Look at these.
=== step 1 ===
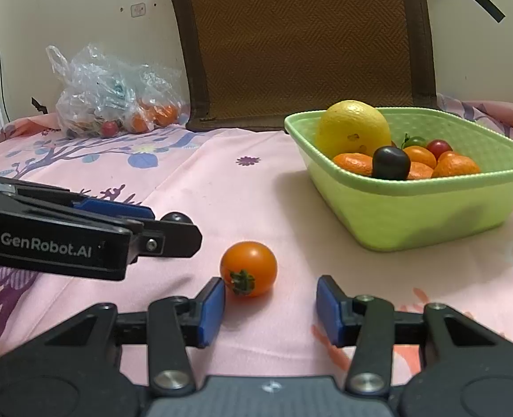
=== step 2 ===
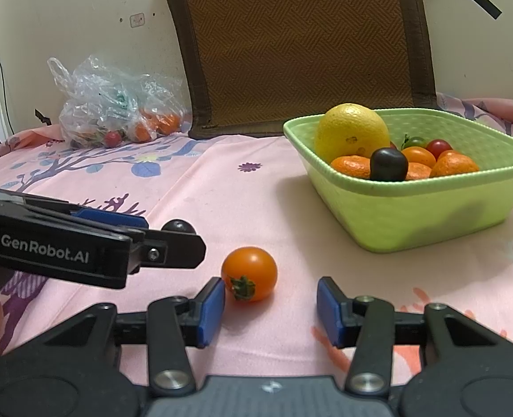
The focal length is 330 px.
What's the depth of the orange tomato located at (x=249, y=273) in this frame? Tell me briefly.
I'd estimate 15.6 centimetres.
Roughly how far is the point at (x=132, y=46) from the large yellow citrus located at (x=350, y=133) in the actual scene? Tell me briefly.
They're about 47.8 centimetres apart.
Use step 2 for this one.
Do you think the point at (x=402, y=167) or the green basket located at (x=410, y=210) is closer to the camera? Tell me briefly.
It's the green basket located at (x=410, y=210).
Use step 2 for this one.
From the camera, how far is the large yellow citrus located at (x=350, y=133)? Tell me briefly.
Roughly 23.9 centimetres.
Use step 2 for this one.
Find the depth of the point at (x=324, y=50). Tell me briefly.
It's about 42.1 centimetres away.
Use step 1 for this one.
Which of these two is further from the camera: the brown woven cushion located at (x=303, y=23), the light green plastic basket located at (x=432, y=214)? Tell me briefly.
The brown woven cushion is further.
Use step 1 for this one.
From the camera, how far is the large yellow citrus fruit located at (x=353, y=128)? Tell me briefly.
About 23.7 centimetres from the camera.
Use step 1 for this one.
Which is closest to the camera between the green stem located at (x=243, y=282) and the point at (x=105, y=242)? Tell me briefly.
The point at (x=105, y=242), by the look of it.
